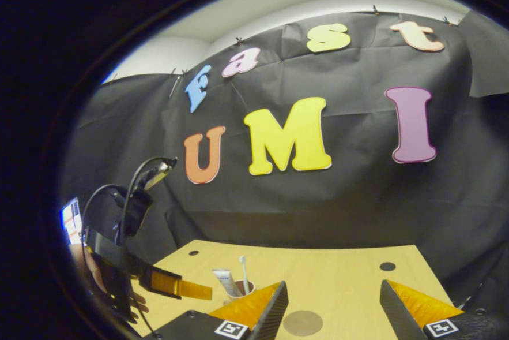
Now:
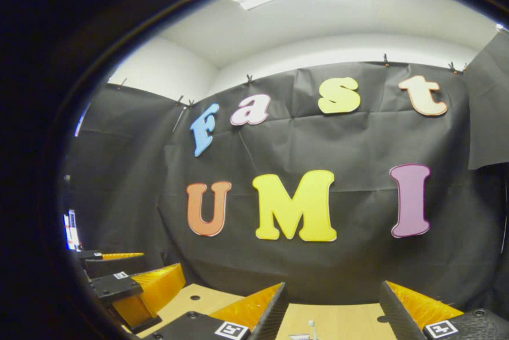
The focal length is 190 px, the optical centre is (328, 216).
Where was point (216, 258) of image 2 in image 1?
[214, 205]
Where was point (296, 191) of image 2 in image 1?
[287, 120]
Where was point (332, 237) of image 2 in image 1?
[327, 164]
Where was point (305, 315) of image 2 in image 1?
[303, 262]
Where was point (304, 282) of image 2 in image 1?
[302, 219]
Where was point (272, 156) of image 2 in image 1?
[263, 93]
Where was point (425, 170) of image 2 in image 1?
[425, 93]
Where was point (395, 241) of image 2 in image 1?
[398, 169]
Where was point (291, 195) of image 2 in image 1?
[282, 125]
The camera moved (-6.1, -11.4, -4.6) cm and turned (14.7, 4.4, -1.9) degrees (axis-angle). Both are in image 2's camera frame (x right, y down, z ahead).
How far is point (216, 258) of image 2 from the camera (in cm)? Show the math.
Match in image 1: (214, 205)
Lens distortion: too large to triangulate
Depth ≈ 78.4 cm
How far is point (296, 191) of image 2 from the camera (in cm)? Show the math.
Match in image 1: (287, 120)
Lens distortion: too large to triangulate
Depth ≈ 71.2 cm
